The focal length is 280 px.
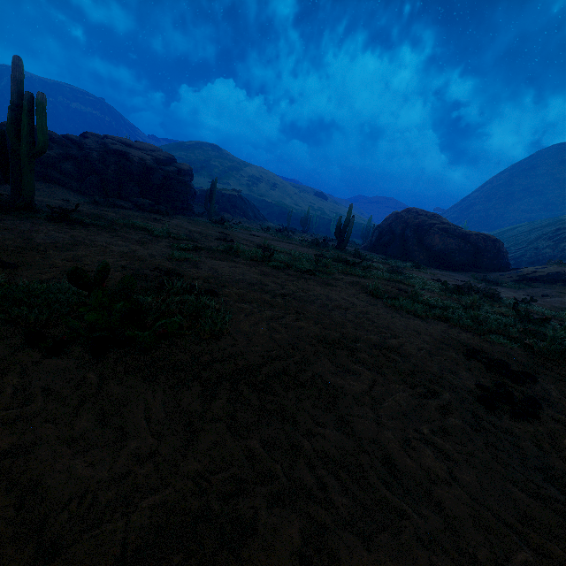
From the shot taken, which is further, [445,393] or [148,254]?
[148,254]

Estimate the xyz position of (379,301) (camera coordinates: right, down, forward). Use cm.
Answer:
(212, 40, 619)

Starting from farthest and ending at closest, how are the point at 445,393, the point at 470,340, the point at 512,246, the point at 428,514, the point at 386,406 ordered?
the point at 512,246
the point at 470,340
the point at 445,393
the point at 386,406
the point at 428,514

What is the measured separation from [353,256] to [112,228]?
11497mm

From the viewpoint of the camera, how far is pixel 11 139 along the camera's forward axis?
7.34 meters

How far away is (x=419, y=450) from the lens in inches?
73.5

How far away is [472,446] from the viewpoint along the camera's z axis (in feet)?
6.67

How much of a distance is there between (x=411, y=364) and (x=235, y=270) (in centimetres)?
412

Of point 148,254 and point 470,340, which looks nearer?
point 470,340

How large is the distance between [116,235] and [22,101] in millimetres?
4495

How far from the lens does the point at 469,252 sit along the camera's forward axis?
21.0 meters

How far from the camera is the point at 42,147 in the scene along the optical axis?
7.41 m

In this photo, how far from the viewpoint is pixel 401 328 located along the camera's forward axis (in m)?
4.52

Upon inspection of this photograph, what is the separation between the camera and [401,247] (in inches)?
958

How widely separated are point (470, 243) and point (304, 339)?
23.1 m

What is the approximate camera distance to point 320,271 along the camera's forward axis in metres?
8.56

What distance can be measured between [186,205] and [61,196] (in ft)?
28.4

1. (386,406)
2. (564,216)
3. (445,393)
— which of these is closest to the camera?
(386,406)

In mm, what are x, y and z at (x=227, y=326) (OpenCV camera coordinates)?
(-619, 490, 3168)

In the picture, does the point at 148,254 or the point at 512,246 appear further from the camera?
the point at 512,246

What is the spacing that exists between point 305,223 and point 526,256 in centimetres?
2975

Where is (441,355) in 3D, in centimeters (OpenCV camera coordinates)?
(206, 95, 368)

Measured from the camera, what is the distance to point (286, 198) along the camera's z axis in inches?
2945
